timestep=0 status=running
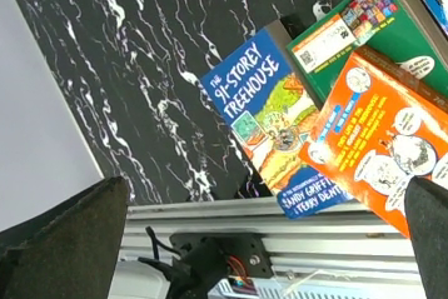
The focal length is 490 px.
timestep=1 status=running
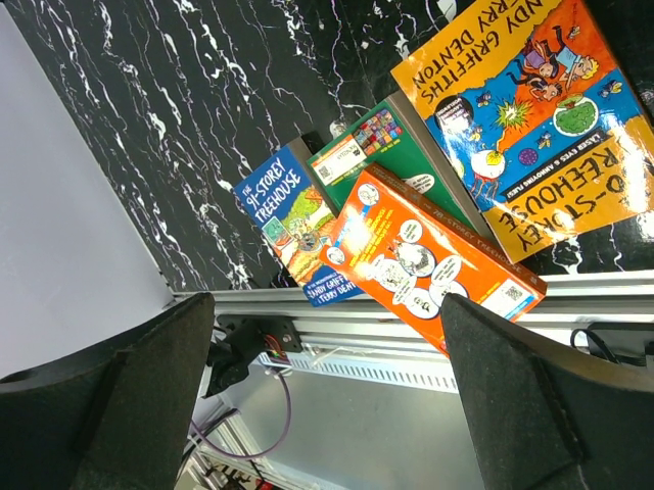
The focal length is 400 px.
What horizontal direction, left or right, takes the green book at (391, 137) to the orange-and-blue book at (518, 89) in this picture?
Right.
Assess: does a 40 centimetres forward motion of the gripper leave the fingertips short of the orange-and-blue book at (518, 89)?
No.
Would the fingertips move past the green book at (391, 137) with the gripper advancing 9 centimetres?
No.
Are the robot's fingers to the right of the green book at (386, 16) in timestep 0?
No.
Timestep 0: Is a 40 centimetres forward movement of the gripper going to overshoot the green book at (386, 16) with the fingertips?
Yes.
